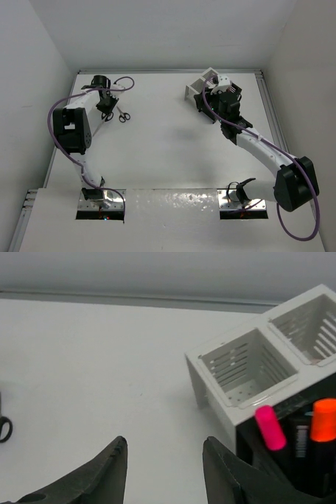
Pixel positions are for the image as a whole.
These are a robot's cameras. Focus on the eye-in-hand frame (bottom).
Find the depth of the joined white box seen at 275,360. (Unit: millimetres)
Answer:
324
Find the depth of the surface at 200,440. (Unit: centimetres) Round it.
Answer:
40
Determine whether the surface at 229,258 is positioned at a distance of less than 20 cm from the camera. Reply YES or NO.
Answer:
NO
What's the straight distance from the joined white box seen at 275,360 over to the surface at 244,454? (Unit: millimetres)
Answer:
110
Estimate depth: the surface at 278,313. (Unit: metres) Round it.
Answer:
0.33
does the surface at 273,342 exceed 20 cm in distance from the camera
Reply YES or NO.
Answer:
YES
